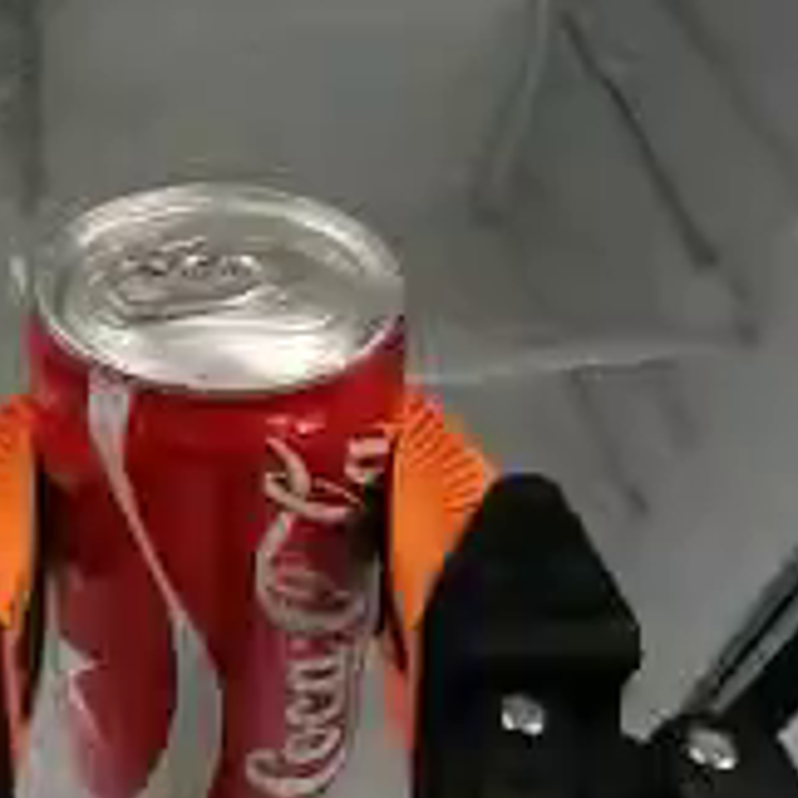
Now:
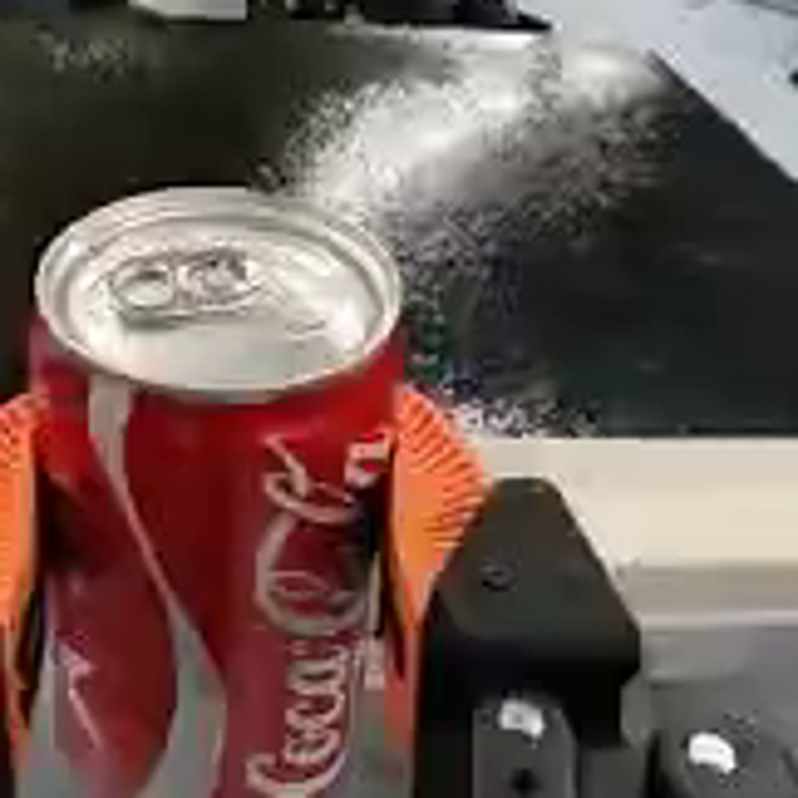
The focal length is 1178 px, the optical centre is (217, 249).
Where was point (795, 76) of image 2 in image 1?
out of view
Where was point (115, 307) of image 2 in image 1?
moved
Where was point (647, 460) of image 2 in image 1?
out of view
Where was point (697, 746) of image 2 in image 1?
on the gripper
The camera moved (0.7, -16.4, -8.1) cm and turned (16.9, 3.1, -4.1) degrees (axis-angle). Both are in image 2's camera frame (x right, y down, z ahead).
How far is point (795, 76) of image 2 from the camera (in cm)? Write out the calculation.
Same point in image 1: out of view, so can't triangulate
Depth by eye: about 297.9 cm
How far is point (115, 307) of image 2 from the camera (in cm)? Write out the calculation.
Same point in image 1: it moved, so can't triangulate
Depth by eye: about 17.7 cm
